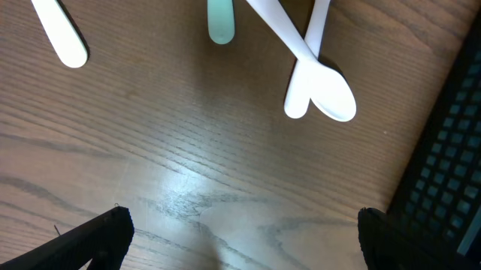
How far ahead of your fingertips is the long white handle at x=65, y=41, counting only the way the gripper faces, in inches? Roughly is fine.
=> Roughly 6 in ahead of the tips.
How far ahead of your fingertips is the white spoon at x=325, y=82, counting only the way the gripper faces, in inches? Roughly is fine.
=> Roughly 6 in ahead of the tips.
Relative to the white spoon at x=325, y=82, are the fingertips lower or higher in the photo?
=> In the photo, the fingertips appear lower than the white spoon at x=325, y=82.
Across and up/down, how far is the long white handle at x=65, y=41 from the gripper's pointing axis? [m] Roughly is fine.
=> Move 0.15 m to the left and 0.05 m up.
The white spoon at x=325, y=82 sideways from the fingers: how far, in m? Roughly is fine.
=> It's 0.07 m to the right.
